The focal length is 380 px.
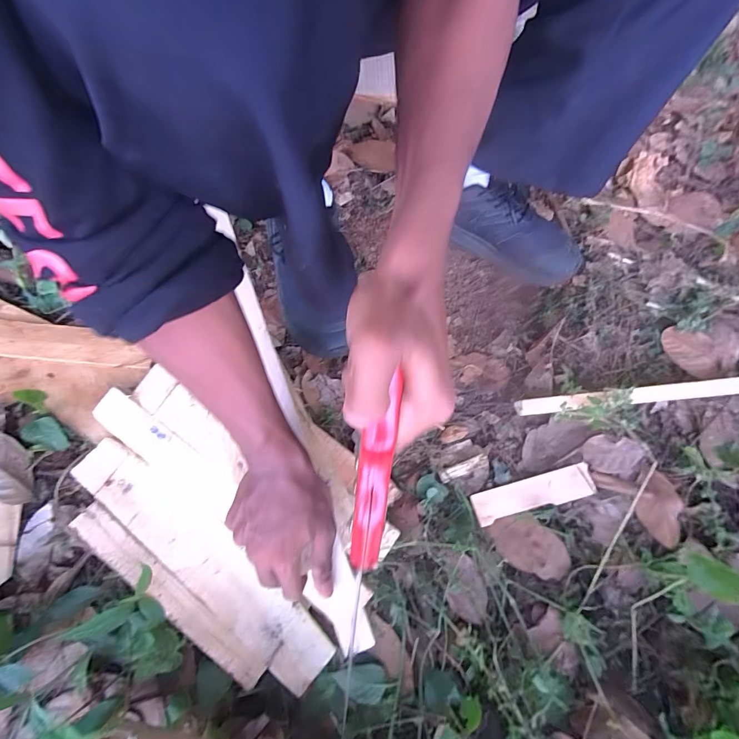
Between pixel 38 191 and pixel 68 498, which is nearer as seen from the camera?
pixel 38 191

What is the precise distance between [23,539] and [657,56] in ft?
2.726

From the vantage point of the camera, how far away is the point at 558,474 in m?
0.467

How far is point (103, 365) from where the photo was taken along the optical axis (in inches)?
18.84

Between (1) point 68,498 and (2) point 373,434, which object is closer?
(2) point 373,434

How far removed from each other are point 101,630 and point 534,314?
0.633 m

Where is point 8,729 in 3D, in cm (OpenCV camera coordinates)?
(-37.5, 37.4, 39.6)

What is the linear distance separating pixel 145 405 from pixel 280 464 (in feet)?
0.747

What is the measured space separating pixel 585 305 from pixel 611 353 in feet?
0.251

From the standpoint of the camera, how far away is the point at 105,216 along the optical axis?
0.190 meters

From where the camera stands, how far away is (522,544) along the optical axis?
1.462ft

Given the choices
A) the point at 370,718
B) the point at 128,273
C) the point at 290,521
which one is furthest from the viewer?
the point at 370,718

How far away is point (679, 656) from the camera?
0.411m

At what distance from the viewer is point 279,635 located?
1.337 ft

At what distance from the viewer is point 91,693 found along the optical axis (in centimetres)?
39.2

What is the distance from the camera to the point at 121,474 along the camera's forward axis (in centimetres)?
44.0

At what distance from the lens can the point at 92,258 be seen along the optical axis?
0.628 feet

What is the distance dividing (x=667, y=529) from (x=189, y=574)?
1.790 ft

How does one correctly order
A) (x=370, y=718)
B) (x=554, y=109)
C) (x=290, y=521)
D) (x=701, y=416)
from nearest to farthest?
(x=290, y=521)
(x=370, y=718)
(x=554, y=109)
(x=701, y=416)

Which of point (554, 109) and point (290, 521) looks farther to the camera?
point (554, 109)

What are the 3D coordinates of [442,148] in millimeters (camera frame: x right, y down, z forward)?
(43, -132, 227)

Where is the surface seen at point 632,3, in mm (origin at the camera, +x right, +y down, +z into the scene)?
(237, -331, 344)

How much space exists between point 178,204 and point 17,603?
492 millimetres
